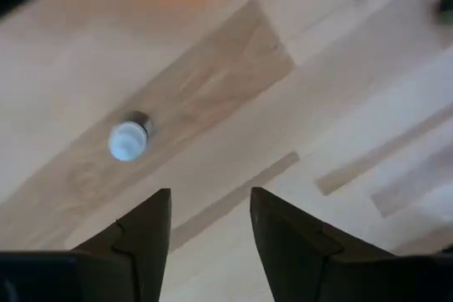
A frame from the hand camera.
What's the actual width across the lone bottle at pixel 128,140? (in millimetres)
21

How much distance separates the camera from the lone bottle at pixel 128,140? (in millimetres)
137

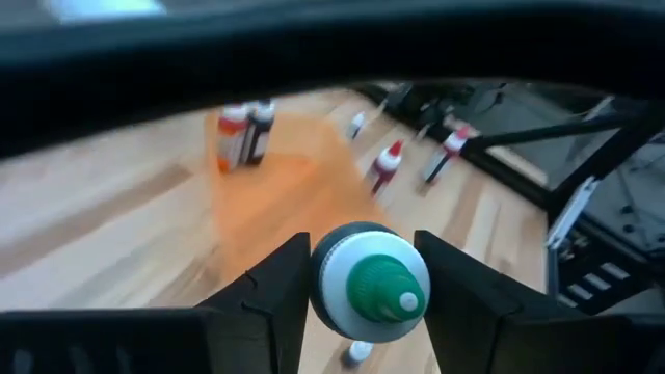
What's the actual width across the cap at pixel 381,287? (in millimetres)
18

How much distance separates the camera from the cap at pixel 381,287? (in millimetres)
76

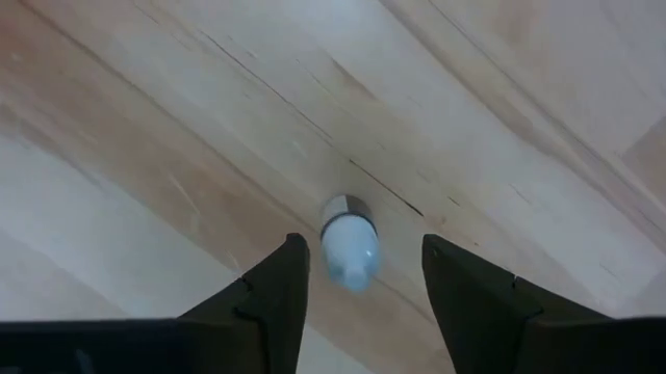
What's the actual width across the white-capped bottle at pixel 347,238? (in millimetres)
18

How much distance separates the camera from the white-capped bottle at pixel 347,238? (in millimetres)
101

